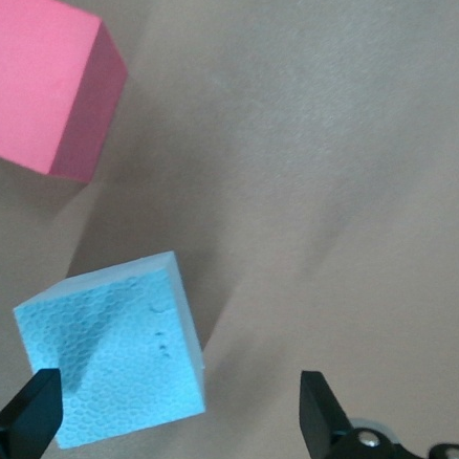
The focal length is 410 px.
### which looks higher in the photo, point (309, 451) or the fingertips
the fingertips

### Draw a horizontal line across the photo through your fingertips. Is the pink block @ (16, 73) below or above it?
above

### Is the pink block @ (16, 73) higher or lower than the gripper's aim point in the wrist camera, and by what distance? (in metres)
up by 0.124

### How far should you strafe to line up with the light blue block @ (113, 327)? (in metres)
left by 0.024

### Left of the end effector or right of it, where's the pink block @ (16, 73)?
left

